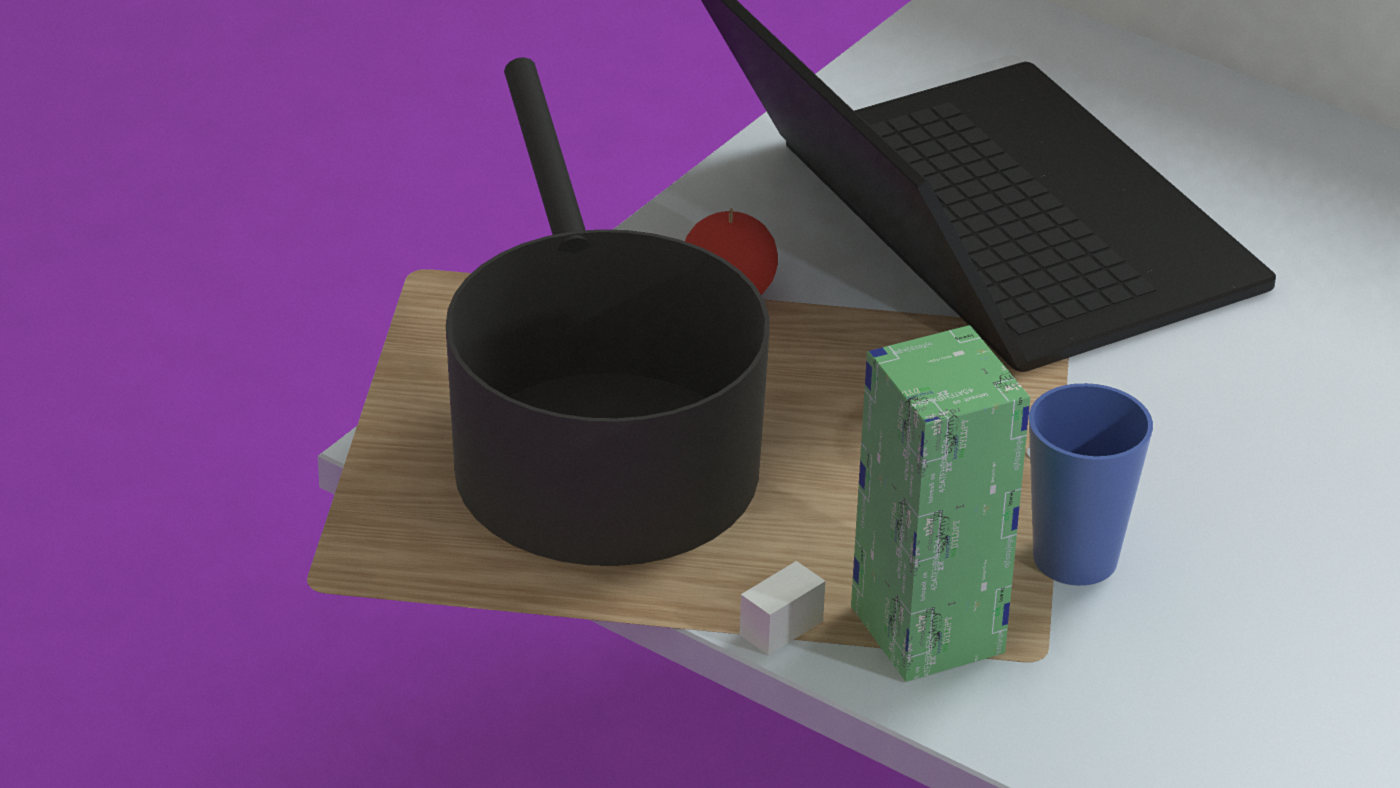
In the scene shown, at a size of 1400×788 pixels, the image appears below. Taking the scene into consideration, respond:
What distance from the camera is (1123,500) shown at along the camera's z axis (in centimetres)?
211.1

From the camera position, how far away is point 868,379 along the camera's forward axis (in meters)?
2.020

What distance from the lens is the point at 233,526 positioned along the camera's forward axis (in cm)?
321.1

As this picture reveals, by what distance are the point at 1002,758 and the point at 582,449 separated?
1.019ft

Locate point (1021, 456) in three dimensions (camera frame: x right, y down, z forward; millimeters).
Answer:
(184, 36, 2007)

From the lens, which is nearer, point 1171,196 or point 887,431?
point 887,431

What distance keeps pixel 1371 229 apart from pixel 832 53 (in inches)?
58.10

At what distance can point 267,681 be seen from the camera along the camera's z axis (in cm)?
304.5

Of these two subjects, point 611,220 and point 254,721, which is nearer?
point 254,721

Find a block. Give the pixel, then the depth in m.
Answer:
(782, 607), 2.081 m

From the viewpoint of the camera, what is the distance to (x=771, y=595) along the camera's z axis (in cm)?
208.9

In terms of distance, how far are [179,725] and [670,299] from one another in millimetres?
919

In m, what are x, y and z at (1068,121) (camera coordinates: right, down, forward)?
(0.267, -0.198, 2.544)

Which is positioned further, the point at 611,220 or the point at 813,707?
the point at 611,220

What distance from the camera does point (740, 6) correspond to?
233.6cm

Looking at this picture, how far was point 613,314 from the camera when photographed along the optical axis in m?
2.278

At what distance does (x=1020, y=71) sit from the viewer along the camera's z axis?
2.597m

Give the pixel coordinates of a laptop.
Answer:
(1010,199)

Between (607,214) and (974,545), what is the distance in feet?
5.353
